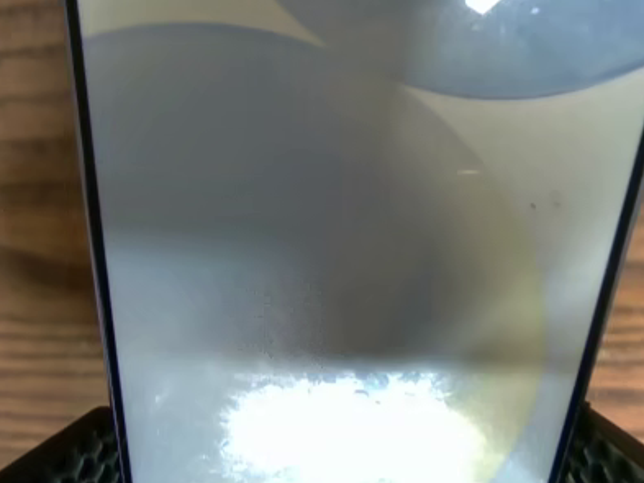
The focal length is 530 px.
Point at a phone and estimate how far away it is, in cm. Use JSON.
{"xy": [371, 117], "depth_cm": 6.8}
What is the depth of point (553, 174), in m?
0.070
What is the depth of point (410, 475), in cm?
8.8
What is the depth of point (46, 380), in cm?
10.7
